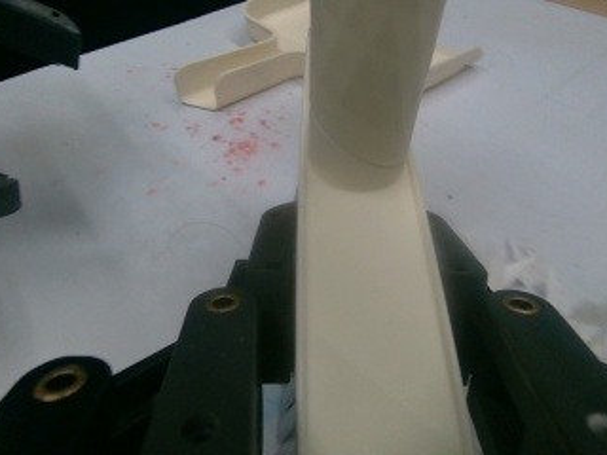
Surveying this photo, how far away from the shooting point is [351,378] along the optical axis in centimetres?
6.8

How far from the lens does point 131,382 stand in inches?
2.60

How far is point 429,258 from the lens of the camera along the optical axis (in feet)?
0.269

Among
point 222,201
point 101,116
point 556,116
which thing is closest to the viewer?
point 222,201

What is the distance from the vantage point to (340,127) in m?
0.091

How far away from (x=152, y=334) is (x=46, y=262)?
2.75 inches

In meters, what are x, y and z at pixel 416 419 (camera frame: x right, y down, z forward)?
(0.017, 0.030, 0.063)

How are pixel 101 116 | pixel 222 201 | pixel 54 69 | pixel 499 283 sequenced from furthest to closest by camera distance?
1. pixel 54 69
2. pixel 101 116
3. pixel 222 201
4. pixel 499 283

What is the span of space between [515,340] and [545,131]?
0.221 m

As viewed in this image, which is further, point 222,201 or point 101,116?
point 101,116

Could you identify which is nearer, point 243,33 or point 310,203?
point 310,203

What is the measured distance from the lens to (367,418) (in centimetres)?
6.3

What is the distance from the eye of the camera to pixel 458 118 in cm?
25.0

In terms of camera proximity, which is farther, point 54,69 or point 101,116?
point 54,69

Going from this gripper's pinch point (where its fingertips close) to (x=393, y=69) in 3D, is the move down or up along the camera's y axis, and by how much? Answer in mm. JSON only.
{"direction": "up", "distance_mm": 37}

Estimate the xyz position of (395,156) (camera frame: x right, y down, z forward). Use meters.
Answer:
(0.021, -0.017, 0.095)

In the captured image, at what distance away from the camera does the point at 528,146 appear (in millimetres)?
229

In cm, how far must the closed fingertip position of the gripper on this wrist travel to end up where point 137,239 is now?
12.6

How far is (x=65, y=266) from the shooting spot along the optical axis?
7.50 inches

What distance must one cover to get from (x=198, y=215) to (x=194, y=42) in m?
0.195

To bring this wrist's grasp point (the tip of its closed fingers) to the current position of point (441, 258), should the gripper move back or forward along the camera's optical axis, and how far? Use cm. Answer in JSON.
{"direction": "back", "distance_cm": 2.6}

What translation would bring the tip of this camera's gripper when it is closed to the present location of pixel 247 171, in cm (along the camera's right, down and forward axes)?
(-4.3, -3.7, 11.5)

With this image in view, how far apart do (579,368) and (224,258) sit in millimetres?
152

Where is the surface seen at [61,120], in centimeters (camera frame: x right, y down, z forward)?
(-15.6, -6.9, 26.9)

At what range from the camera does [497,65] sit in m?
0.290

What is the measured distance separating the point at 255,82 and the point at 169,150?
7.4 centimetres

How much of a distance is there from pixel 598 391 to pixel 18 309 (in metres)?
0.203
